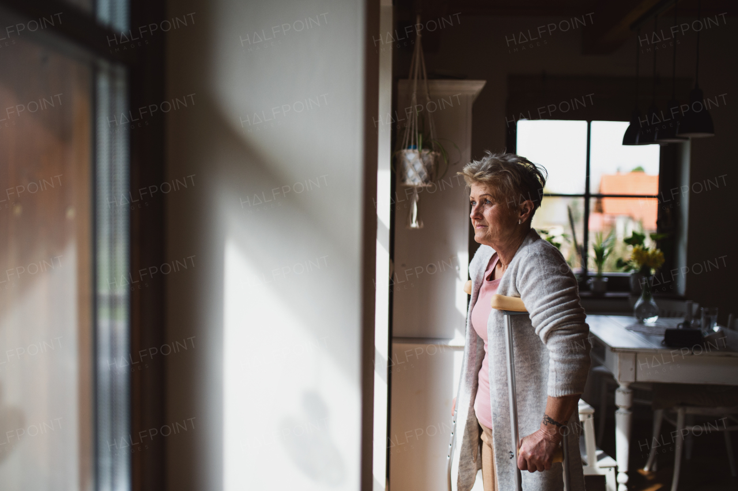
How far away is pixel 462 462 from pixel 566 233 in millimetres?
2942

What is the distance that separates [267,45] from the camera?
0.88 metres

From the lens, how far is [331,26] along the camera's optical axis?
87cm

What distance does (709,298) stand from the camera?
4.03 metres

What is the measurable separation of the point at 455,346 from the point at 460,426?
30.2 inches

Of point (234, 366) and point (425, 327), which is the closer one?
point (234, 366)

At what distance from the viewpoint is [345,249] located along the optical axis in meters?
0.89

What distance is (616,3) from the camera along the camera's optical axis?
349cm

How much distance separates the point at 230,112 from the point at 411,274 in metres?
1.77

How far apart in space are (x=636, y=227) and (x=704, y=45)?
1.51 m

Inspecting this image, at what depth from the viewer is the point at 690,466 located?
3074 mm

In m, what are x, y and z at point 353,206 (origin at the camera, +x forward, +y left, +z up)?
(0.89, 0.03, 0.07)

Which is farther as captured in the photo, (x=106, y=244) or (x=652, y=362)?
(x=652, y=362)

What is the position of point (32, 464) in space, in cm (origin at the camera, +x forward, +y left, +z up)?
(91, 61, -40)

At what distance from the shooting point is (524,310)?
1.43m

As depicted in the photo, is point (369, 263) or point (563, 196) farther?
point (563, 196)

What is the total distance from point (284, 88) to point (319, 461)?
2.21 feet

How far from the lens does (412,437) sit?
8.20 ft

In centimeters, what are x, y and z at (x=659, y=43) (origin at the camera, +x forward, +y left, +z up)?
(400, -230, 160)

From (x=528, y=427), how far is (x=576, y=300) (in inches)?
16.3

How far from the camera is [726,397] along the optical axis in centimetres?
283

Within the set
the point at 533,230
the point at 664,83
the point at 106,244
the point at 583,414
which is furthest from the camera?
the point at 664,83

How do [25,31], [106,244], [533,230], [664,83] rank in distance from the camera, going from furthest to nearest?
[664,83] > [533,230] > [106,244] > [25,31]
